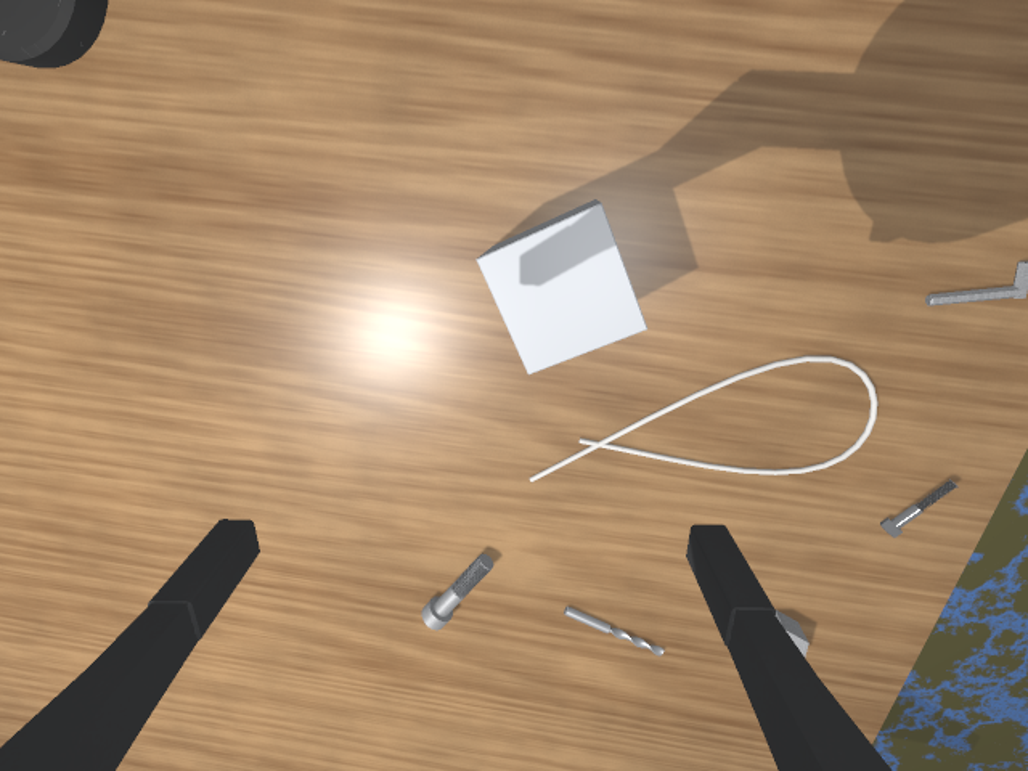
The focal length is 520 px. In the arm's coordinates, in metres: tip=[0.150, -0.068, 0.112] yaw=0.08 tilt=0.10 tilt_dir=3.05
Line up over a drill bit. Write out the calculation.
Drill bit: at (607, 628)
Spot straight below the gripper: (528, 339)
Gap right in the image ≈ 0.058 m
Gap up in the image ≈ -0.196 m
Image right, in the arm's axes = (cos(yaw), sin(yaw)) = (cos(0.08), sin(0.08)) = (0.997, 0.080)
Image up, in the arm's axes = (-sin(yaw), cos(yaw)) = (-0.080, 0.997)
Move = gap right × image right + gap up × image up = 0.058 × (0.997, 0.080) + (-0.196) × (-0.080, 0.997) = (0.074, -0.191) m
Goal = tip + move = (0.150, -0.068) + (0.074, -0.191) = (0.224, -0.259) m
Distance to move = √(0.074² + (-0.191)²) = 0.205 m
Already lined up (within 0.02 m)? 0.205 ≥ 0.02, so no
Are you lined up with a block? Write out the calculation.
Block: at (562, 288)
Spot straight below the gripper: (528, 339)
Gap right in the image ≈ 0.018 m
Gap up in the image ≈ 0.040 m
Image right, in the arm's axes = (cos(yaw), sin(yaw)) = (cos(0.08), sin(0.08)) = (0.997, 0.080)
Image up, in the arm's axes = (-sin(yaw), cos(yaw)) = (-0.080, 0.997)
Move = gap right × image right + gap up × image up = 0.018 × (0.997, 0.080) + 0.040 × (-0.080, 0.997) = (0.015, 0.041) m
Goal = tip + move = (0.150, -0.068) + (0.015, 0.041) = (0.165, -0.027) m
Distance to move = √(0.015² + 0.041²) = 0.044 m
Lined up (within 0.02 m)? 0.044 ≥ 0.02, so no
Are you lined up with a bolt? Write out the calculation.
Bolt: at (455, 593)
Spot straight below the gripper: (528, 339)
Gap right in the image ≈ -0.043 m
Gap up in the image ≈ -0.168 m
Image right, in the arm's axes = (cos(yaw), sin(yaw)) = (cos(0.08), sin(0.08)) = (0.997, 0.080)
Image up, in the arm's axes = (-sin(yaw), cos(yaw)) = (-0.080, 0.997)
Move = gap right × image right + gap up × image up = -0.043 × (0.997, 0.080) + (-0.168) × (-0.080, 0.997) = (-0.029, -0.171) m
Goal = tip + move = (0.150, -0.068) + (-0.029, -0.171) = (0.121, -0.239) m
Distance to move = √((-0.029)² + (-0.171)²) = 0.173 m
Lined up (within 0.02 m)? 0.173 ≥ 0.02, so no
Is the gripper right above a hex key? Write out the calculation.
Hex key: at (987, 294)
Spot straight below the gripper: (528, 339)
Gap right in the image ≈ 0.221 m
Gap up in the image ≈ 0.033 m
Image right, in the arm's axes = (cos(yaw), sin(yaw)) = (cos(0.08), sin(0.08)) = (0.997, 0.080)
Image up, in the arm's axes = (-sin(yaw), cos(yaw)) = (-0.080, 0.997)
Move = gap right × image right + gap up × image up = 0.221 × (0.997, 0.080) + 0.033 × (-0.080, 0.997) = (0.218, 0.051) m
Goal = tip + move = (0.150, -0.068) + (0.218, 0.051) = (0.368, -0.017) m
Distance to move = √(0.218² + 0.051²) = 0.224 m
Lined up (within 0.02 m)? 0.224 ≥ 0.02, so no
